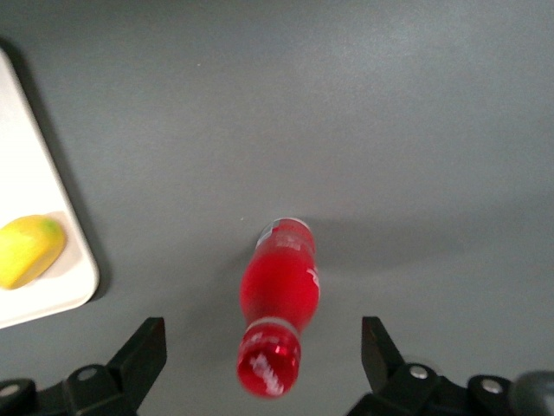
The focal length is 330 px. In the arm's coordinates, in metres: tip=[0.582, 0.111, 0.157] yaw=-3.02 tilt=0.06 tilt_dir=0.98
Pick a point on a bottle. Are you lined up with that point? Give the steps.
Bottle: at (280, 286)
Going straight down, the gripper lands at: (259, 323)
Error right in the image ≈ 0.009 m
Error up in the image ≈ 0.005 m
Image right, in the arm's axes = (cos(yaw), sin(yaw)) = (cos(-3.02), sin(-3.02)) = (-0.993, -0.121)
Image up, in the arm's axes = (-sin(yaw), cos(yaw)) = (0.121, -0.993)
Move = error right * image right + error up * image up = 0.009 * (-0.993, -0.121) + 0.005 * (0.121, -0.993) = (-0.008, -0.006) m
Target = tip + move = (0.582, 0.111) + (-0.008, -0.006) = (0.574, 0.105) m
Distance to move = sqrt((-0.008)^2 + (-0.006)^2) = 0.010 m
Lined up (within 0.02 m)? 0.010 < 0.02, so yes
